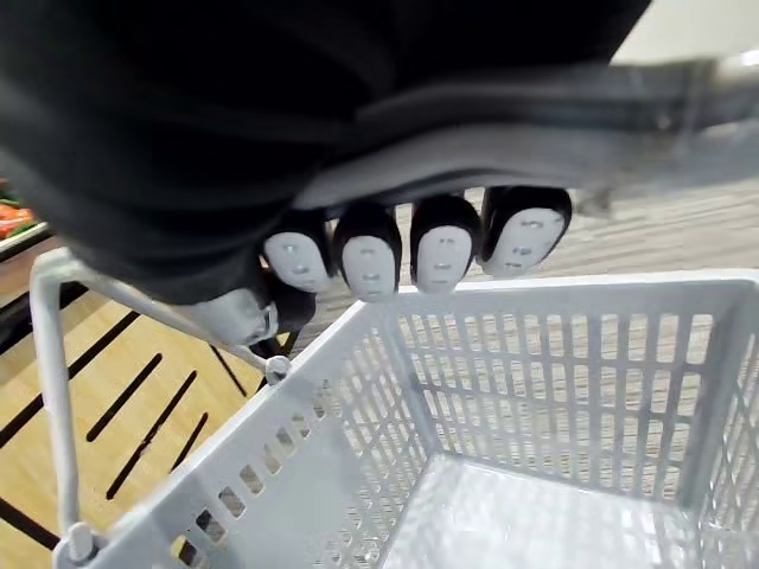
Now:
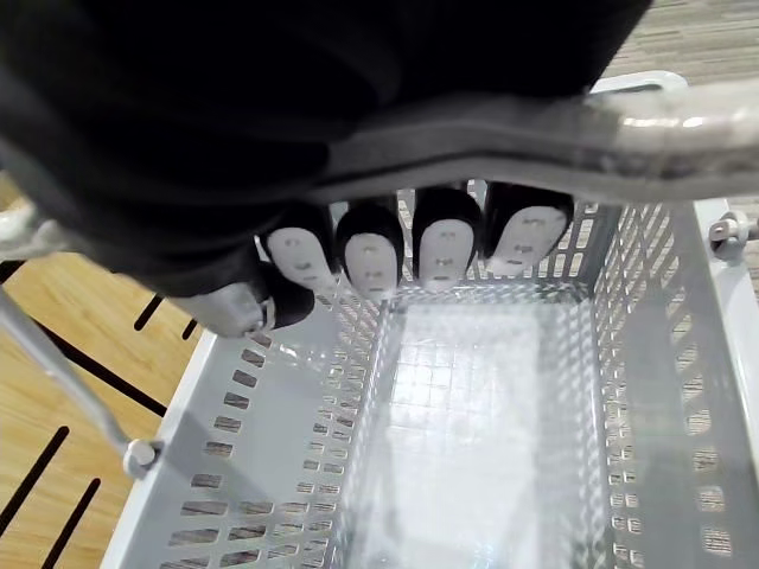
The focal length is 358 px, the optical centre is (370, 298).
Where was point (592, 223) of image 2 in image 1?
[539, 362]
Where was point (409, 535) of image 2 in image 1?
out of view
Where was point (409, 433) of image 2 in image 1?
out of view
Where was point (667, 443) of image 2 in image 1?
out of view
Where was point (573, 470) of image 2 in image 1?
out of view
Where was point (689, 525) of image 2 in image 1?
out of view
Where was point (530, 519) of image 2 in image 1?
out of view
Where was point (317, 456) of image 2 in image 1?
out of view
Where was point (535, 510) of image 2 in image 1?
out of view
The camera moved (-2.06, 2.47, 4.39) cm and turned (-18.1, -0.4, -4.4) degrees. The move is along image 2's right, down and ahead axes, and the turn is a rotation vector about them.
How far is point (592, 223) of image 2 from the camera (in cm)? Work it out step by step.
Match in image 1: (539, 362)
Lens distortion: small
With the camera's turn undone = (539, 362) rotated by (18.1, 0.4, 4.4) degrees = (539, 261)
Disparity in x = 539 − 592 = -53 px
Pixels from centre = 539 − 370 = 169 px
Depth = (focal length × move right − pixels from centre × move ahead) / disparity = (358 × (-2.06) − 169 × 4.39) / (-53) = (-737.48 − 741.91) / (-53) = -1479.39 / (-53) = 27.9 cm
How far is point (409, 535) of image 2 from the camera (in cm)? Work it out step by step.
Match in image 1: out of view, so can't triangulate
Depth by eye ≈ 30.1 cm
